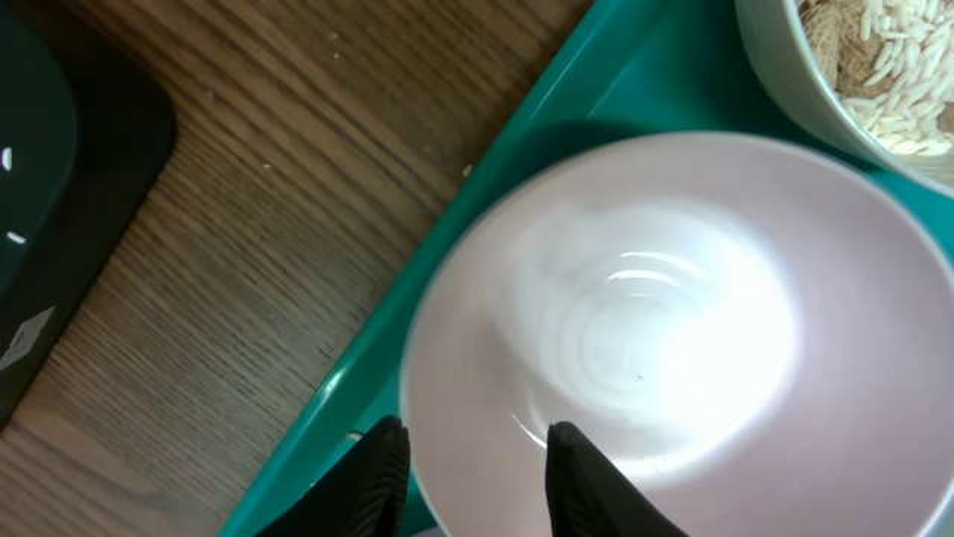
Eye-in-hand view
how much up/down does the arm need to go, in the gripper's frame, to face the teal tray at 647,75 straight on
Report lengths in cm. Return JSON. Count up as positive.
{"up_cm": 6.2}
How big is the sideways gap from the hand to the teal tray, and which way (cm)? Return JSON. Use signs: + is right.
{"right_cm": 4.7}
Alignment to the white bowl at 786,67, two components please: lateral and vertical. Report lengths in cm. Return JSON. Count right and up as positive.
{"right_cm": 6.6, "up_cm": 6.6}
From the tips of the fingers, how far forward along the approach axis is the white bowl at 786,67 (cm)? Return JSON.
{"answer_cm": 3.9}
